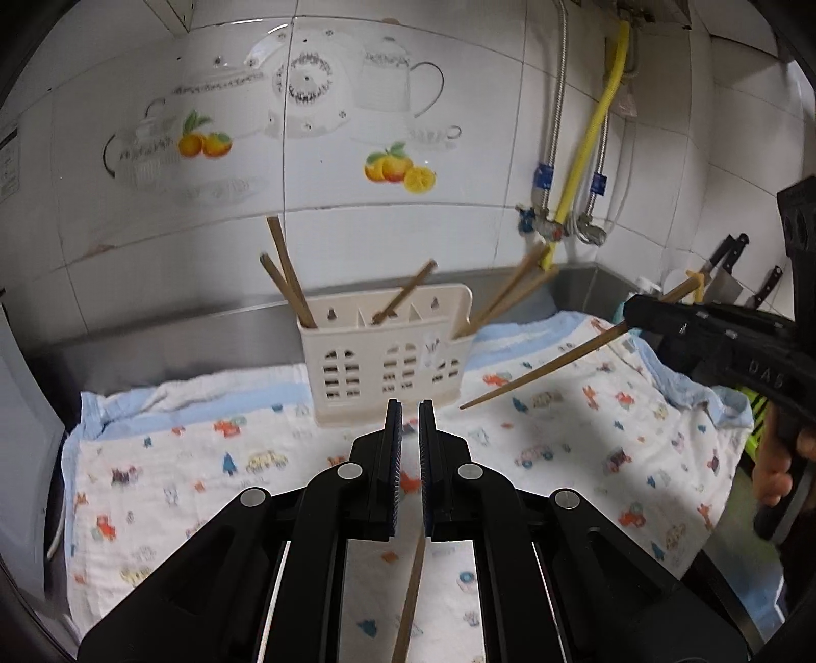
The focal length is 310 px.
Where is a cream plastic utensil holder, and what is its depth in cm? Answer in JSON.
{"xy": [388, 357], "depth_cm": 32.0}
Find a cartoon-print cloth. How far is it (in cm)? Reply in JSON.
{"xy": [561, 459], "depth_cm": 33.4}
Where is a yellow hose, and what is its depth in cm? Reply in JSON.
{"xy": [585, 148], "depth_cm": 39.5}
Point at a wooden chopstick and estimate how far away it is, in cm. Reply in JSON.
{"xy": [411, 592], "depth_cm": 20.4}
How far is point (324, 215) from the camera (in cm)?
36.0
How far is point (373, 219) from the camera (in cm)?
39.1
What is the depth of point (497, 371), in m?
0.471
